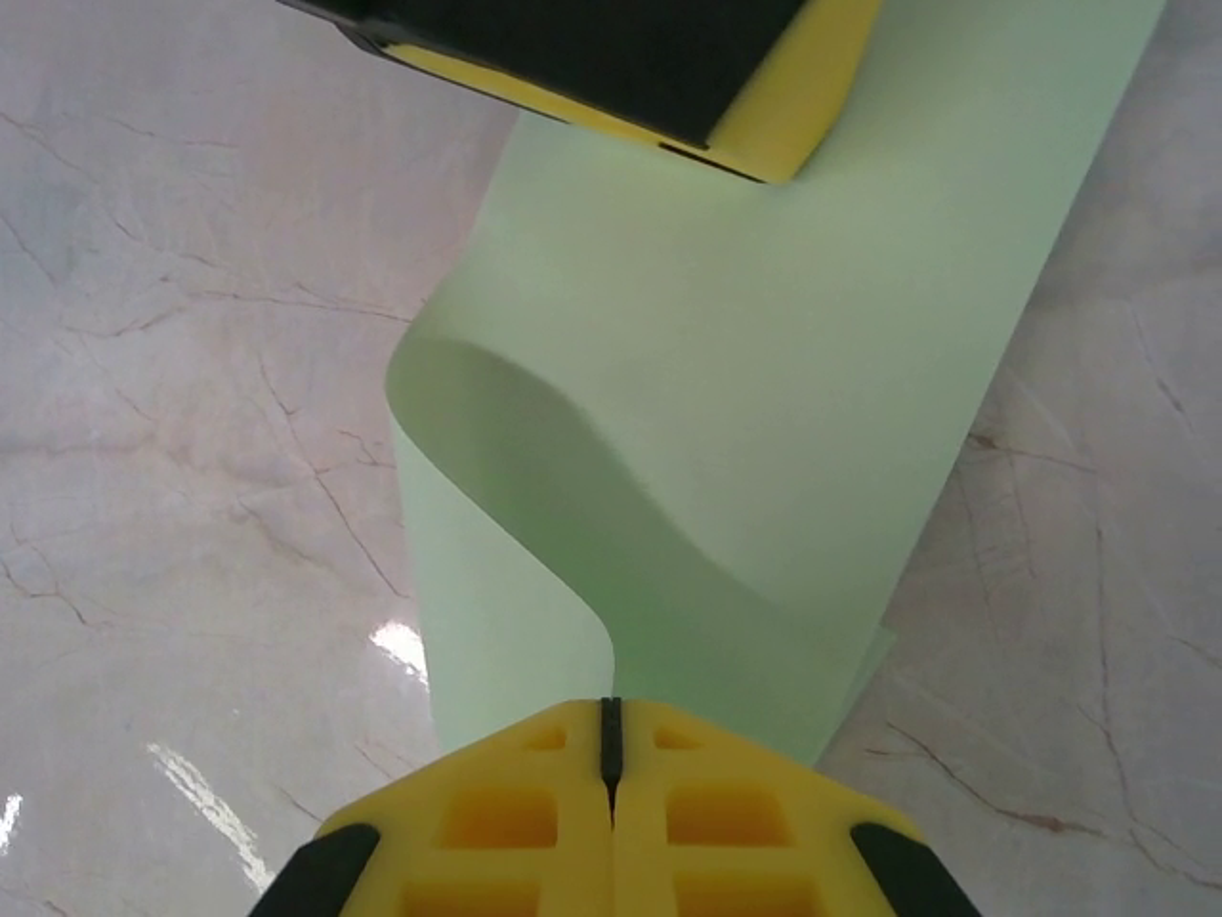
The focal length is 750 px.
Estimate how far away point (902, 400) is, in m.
0.114
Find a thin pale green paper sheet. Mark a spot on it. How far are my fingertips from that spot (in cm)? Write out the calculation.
Where the fingertips would meet: at (614, 744), depth ≈ 9.3 cm
Thin pale green paper sheet: at (684, 390), depth ≈ 12.6 cm
Ahead = object depth − fingertip depth = 12.6 − 9.3 = 3.3 cm
Right of the fingertips ≈ 1.2 cm
Down from the fingertips ≈ -4.7 cm
Distance = √(ahead² + right² + down²) = √(3.3² + 1.2² + (-4.7)²) = 5.9 cm
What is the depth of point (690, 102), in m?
0.081
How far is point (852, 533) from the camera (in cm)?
11.6
